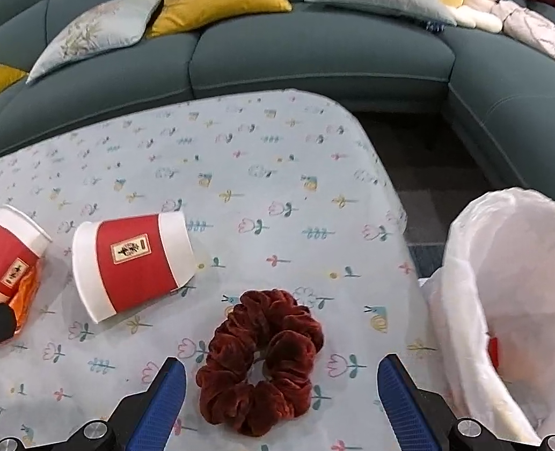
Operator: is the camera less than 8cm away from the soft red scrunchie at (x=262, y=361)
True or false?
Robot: False
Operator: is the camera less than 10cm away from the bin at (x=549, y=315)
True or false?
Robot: False
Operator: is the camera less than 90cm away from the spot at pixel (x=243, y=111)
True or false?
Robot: True
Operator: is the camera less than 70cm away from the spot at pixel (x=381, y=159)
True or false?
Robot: False
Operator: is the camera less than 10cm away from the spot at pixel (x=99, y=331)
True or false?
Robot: False
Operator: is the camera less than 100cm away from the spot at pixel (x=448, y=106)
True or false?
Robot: True
